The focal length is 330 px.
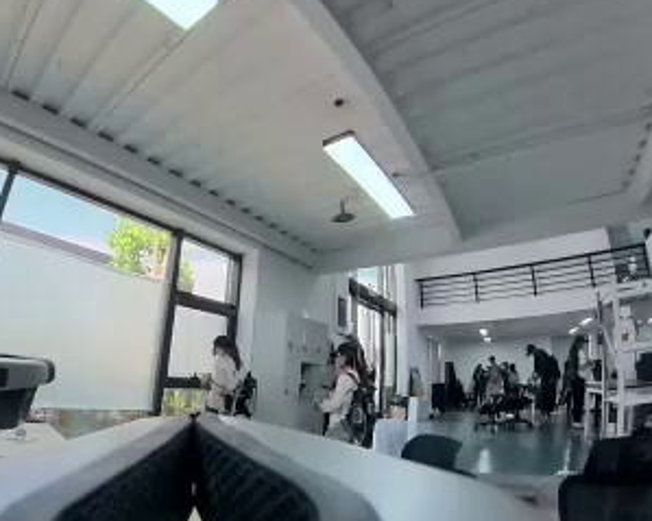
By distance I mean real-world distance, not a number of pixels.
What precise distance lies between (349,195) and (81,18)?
8.203 feet

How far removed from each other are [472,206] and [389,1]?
7.636 ft

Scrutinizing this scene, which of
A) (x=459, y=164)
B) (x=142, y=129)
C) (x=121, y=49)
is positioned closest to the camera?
(x=121, y=49)

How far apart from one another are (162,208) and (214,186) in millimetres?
537

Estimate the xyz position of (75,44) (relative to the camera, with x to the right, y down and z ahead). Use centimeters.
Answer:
(-123.5, -119.6, 120.3)

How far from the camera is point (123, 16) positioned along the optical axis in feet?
3.79

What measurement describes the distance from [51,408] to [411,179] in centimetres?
337.7

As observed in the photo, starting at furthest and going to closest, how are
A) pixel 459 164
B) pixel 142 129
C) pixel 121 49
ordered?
pixel 459 164 → pixel 142 129 → pixel 121 49

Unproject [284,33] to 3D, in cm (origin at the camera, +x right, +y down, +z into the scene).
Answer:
(-13.5, -113.2, 147.3)

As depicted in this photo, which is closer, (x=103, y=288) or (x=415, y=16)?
(x=415, y=16)

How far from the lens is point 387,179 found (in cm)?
221.5

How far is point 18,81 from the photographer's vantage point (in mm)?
1274

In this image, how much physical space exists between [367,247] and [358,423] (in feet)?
6.63

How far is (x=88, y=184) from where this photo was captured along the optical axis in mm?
1991

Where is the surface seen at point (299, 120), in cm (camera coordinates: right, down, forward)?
(-13.4, -91.5, 210.6)

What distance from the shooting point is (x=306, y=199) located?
10.285 feet

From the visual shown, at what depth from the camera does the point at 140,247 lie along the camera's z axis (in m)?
2.55

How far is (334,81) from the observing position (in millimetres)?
1817

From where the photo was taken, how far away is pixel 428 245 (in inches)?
151.23

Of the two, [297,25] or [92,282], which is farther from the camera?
[92,282]

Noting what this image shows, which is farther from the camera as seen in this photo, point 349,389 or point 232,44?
point 349,389

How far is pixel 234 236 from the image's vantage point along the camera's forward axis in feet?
10.51

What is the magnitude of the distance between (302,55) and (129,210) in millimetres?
1897
